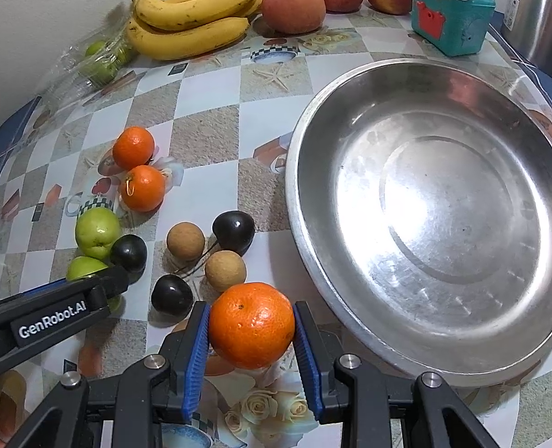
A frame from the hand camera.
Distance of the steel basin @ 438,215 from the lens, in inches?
The camera is 6.7 in from the steel basin @ 438,215.
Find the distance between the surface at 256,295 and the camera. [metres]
Approximately 0.106 m.
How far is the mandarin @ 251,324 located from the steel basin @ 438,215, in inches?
Best guess: 5.8 in.
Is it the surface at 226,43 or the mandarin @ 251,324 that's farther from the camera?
My answer is the surface at 226,43.
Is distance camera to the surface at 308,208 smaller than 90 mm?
no
